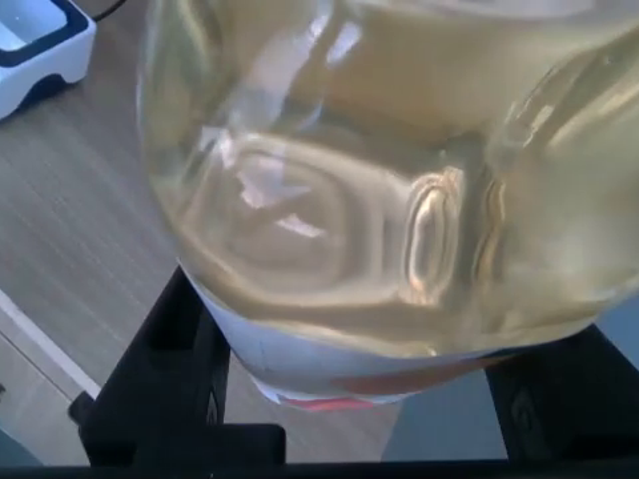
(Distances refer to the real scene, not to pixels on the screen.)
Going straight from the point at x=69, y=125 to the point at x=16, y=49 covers 0.078 metres.
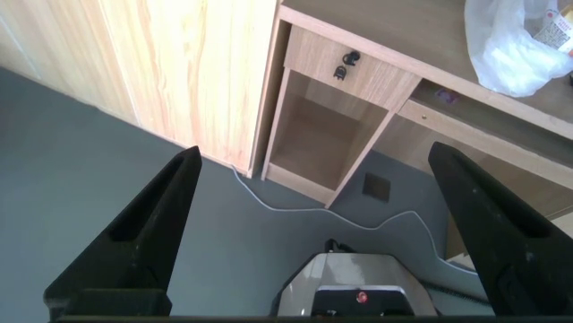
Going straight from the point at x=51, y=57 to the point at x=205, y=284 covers 0.916 metres.
